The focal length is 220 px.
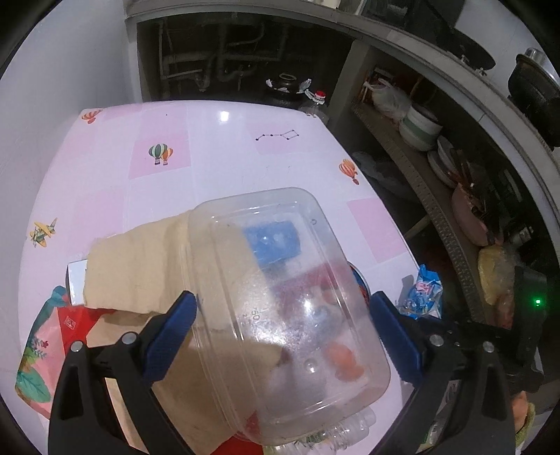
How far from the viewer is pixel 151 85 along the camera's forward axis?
2.689 ft

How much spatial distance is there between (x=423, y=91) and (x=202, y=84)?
126.1 cm

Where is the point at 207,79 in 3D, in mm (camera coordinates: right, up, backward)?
(-437, 947, -995)

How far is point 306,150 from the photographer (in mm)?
319

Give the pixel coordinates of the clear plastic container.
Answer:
(284,312)

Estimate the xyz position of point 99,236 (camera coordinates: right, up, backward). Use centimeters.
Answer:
(-20.0, 0.0, -17.8)

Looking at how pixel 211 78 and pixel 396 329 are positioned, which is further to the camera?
pixel 211 78

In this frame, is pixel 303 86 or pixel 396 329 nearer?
pixel 396 329

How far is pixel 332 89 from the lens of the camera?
0.976 meters

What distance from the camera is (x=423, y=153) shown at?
0.665 metres

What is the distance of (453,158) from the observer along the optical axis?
1.603 ft

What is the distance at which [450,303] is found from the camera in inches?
24.61

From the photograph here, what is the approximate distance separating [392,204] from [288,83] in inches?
32.13

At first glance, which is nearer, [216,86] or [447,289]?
[447,289]

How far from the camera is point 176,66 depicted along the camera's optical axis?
0.885 metres

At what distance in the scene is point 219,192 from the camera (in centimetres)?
24.2

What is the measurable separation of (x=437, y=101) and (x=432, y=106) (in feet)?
0.150

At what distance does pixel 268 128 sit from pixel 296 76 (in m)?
1.044
